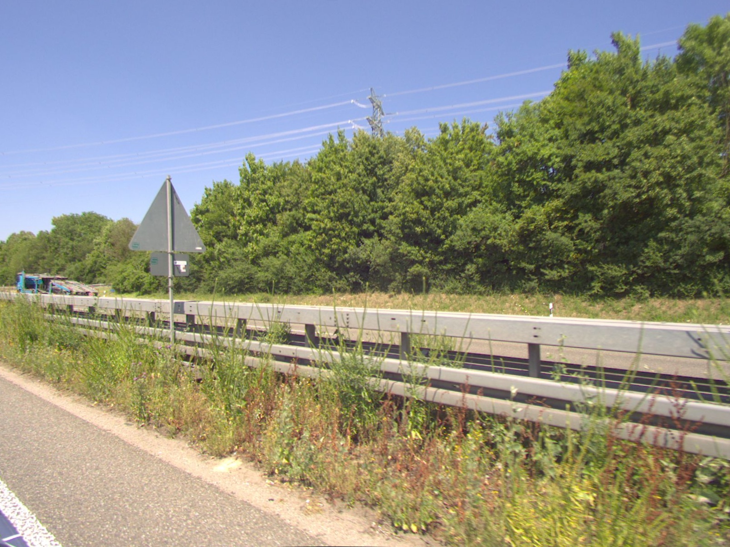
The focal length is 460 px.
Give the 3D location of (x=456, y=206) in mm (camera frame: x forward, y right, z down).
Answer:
(29269, 5783, -4147)

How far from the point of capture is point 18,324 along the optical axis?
9.13 metres

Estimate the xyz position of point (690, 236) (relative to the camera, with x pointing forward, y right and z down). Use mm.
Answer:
(20931, 14216, -1574)

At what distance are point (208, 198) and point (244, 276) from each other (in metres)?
15.8

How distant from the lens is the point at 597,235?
2386cm

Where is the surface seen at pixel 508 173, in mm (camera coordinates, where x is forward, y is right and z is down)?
(28348, 8701, -5925)

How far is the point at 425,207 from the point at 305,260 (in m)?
11.6

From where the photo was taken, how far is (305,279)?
121 ft

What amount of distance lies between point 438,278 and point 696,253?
13.4 meters

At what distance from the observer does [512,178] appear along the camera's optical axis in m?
28.4

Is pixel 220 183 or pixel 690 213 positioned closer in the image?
pixel 690 213

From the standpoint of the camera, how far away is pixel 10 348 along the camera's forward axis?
27.3 ft

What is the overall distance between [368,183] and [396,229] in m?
5.50

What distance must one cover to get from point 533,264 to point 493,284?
110 inches

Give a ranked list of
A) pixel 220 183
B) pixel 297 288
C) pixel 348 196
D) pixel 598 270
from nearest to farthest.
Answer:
pixel 598 270
pixel 348 196
pixel 297 288
pixel 220 183

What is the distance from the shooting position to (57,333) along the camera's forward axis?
315 inches

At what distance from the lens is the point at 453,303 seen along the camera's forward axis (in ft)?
92.9

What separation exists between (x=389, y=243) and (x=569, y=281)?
10990 mm

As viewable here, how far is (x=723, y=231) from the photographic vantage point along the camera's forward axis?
20.4 meters

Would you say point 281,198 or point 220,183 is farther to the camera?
point 220,183

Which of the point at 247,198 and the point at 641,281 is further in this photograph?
the point at 247,198

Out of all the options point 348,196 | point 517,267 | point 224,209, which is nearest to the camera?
point 517,267

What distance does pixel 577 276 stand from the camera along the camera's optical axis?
2518 cm
